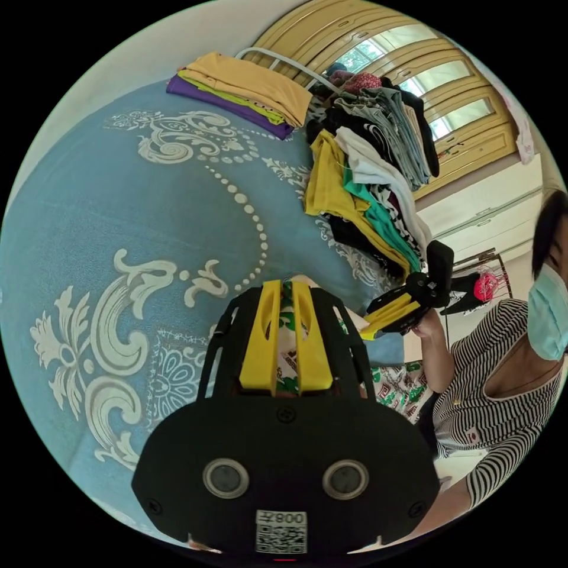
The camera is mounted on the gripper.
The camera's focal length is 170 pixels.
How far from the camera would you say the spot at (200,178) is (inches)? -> 7.7 inches.
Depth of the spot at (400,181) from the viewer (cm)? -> 22.3 centimeters.
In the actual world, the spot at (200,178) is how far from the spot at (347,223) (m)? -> 0.278 meters.
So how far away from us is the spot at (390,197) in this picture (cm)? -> 25.1 centimeters.
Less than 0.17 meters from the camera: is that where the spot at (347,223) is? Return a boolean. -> False
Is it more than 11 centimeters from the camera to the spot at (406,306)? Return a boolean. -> True
